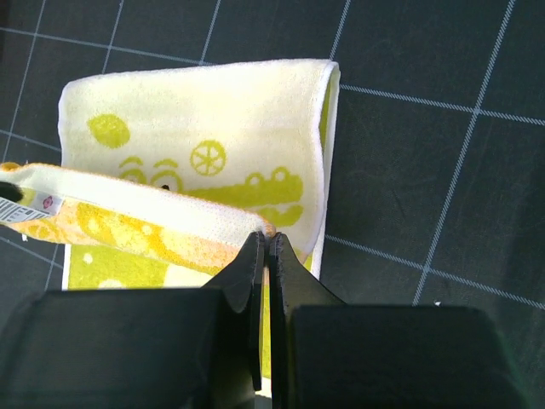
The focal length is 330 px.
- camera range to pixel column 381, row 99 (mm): 234
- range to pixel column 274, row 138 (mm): 246
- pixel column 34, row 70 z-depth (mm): 345
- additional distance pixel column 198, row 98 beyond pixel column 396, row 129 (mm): 38
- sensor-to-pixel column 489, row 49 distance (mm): 214
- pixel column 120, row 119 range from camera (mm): 292
